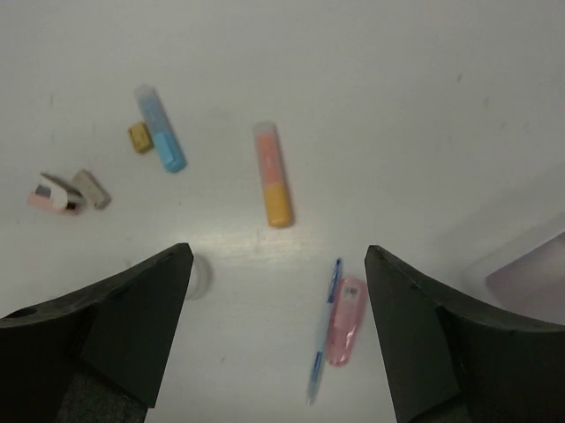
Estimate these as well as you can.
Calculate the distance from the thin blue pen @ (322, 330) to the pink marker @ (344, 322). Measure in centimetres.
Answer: 2.8
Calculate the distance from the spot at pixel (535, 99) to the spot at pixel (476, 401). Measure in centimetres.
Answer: 36.6
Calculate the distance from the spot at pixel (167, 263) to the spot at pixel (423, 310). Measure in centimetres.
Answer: 8.7
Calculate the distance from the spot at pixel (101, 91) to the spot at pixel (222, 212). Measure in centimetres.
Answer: 24.0
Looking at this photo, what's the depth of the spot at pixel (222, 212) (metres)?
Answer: 0.387
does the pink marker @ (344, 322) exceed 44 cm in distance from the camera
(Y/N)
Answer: N
